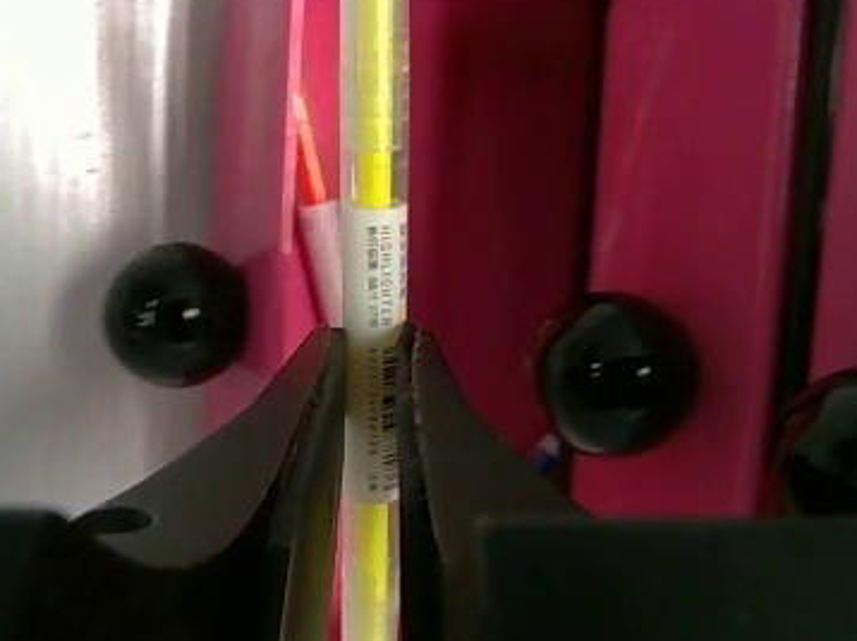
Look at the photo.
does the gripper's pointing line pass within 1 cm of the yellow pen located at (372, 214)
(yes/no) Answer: No
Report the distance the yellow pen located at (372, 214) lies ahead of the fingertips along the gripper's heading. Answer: 0.009 m
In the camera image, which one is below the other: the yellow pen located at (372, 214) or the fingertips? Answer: The fingertips
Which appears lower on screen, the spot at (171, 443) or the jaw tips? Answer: The spot at (171, 443)
